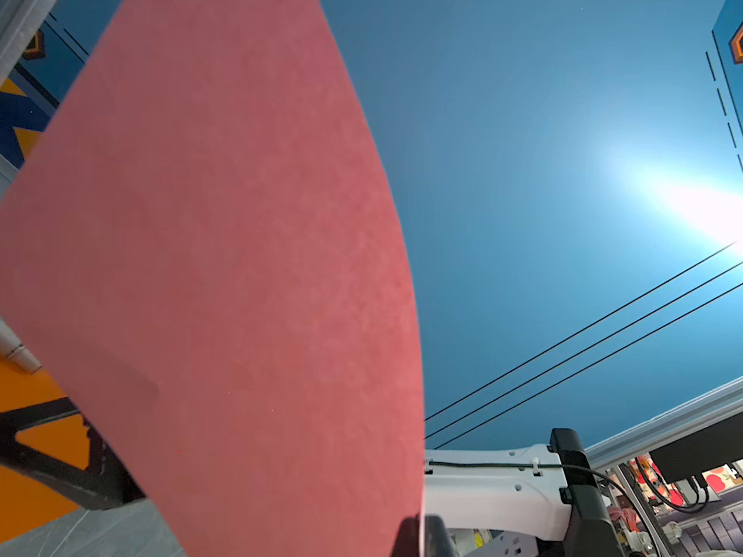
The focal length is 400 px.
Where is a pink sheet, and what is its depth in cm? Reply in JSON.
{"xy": [190, 261], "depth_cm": 9.8}
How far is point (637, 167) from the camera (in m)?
0.522
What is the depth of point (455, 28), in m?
0.453
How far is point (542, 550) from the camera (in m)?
0.382
